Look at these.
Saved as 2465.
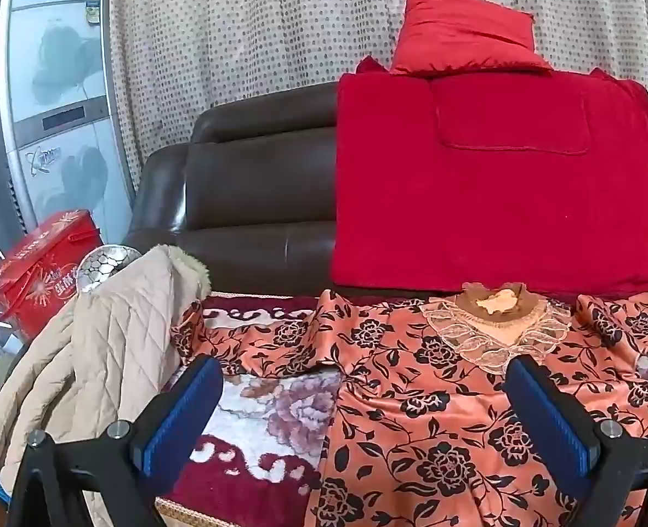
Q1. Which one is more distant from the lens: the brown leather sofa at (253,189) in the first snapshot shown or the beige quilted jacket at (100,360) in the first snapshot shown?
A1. brown leather sofa

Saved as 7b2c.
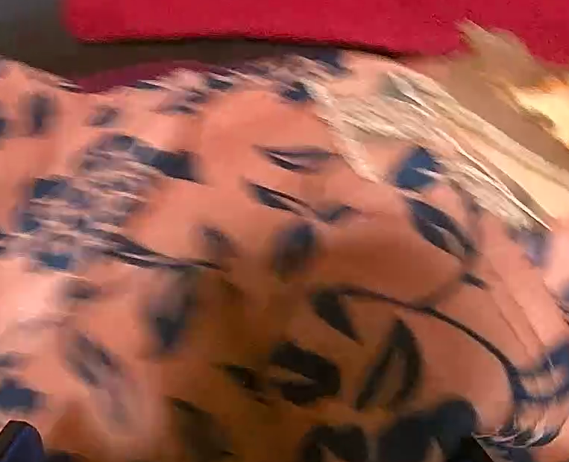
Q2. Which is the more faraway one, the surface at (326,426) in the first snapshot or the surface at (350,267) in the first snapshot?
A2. surface at (350,267) in the first snapshot

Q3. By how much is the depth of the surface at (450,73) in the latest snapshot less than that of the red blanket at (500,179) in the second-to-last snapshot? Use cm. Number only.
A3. 43.9

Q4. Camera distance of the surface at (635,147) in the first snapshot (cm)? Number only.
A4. 51.8

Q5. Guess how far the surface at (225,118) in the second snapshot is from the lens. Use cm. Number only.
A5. 18.7

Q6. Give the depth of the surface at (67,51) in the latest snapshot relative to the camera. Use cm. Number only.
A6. 29.7

